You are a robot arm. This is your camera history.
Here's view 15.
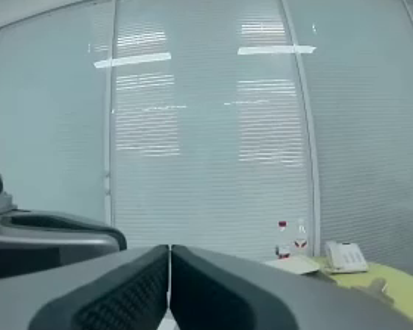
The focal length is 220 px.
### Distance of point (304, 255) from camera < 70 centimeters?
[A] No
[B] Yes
[A] No

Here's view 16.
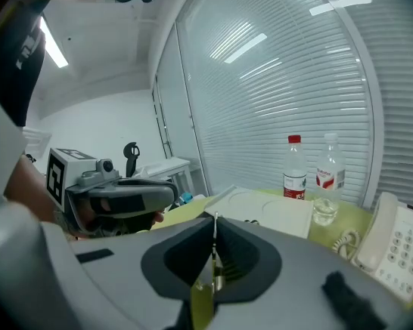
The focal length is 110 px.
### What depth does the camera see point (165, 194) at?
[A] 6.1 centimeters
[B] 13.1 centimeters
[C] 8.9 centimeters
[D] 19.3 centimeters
[B] 13.1 centimeters

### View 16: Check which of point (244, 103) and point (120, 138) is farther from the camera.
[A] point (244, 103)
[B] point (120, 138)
[B] point (120, 138)

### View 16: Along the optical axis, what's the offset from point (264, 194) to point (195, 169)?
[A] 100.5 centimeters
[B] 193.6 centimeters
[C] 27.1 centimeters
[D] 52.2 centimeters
[A] 100.5 centimeters

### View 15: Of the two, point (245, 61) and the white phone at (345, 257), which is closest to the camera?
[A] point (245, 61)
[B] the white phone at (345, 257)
[B] the white phone at (345, 257)

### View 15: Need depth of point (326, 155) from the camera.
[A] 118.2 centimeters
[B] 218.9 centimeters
[A] 118.2 centimeters

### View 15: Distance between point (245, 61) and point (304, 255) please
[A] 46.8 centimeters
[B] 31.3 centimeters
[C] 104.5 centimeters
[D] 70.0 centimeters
[C] 104.5 centimeters

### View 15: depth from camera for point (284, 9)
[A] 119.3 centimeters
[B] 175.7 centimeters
[A] 119.3 centimeters

